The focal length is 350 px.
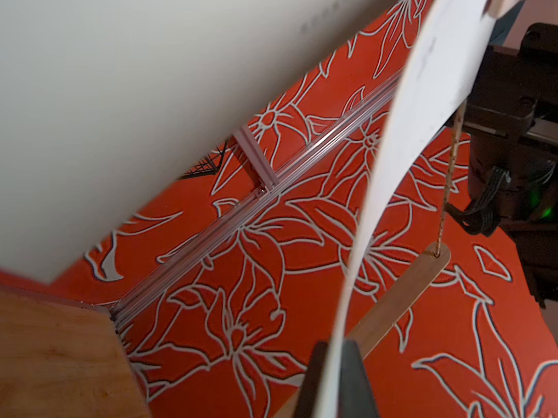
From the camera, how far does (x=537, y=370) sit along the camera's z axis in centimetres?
58.4

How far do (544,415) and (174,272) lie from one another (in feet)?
2.410

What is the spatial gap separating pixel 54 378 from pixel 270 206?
453 mm

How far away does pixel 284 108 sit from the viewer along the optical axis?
0.698 meters

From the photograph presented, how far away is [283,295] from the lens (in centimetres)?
75.8

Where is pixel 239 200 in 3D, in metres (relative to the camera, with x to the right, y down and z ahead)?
(-0.084, -0.023, 0.826)

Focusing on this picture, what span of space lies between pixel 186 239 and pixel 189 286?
0.094 meters

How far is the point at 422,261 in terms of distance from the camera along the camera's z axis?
1.238 feet

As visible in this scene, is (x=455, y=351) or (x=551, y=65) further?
(x=455, y=351)

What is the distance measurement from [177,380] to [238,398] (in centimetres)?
12.6

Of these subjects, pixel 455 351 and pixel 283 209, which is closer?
pixel 455 351

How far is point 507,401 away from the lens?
0.585 metres

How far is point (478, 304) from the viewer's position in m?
0.644

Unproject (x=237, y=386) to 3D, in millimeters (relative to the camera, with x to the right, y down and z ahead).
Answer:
(-70, 306, 724)

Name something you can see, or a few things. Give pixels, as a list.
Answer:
- string (452, 161)

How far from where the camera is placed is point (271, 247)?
31.55 inches

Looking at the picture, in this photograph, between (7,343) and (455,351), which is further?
(455,351)

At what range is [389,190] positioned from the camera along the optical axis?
92mm
